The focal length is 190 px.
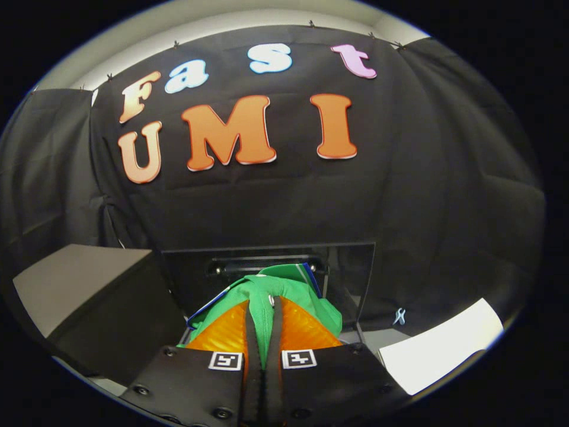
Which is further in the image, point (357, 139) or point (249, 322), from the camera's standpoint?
point (357, 139)

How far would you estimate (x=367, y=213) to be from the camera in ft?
2.599

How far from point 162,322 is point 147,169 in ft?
2.723

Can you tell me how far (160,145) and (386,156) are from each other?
1020 mm

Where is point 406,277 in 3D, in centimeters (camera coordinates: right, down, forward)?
(68.9, 38.6, 86.1)

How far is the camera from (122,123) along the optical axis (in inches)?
26.99

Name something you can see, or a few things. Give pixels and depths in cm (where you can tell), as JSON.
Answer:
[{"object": "dark bar-shaped handle", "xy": [236, 267], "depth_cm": 32.9}, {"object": "washing machine", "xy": [354, 267]}, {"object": "white sheet", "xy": [440, 347]}, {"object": "green garment", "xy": [278, 288]}, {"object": "small light clip", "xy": [399, 316], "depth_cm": 90.5}]

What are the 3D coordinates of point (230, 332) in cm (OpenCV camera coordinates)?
(-2.7, 7.4, 8.4)

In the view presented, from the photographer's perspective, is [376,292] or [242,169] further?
[376,292]

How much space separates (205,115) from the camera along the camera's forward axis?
0.693m

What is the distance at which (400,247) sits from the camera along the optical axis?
0.823m

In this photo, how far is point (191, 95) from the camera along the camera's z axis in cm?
65.8

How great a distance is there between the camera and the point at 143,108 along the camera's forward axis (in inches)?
26.18

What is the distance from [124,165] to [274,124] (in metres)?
0.842

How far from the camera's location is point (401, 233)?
805 millimetres

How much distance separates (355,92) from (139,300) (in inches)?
42.00

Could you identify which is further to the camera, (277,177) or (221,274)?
(277,177)

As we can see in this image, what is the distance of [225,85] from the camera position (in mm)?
648
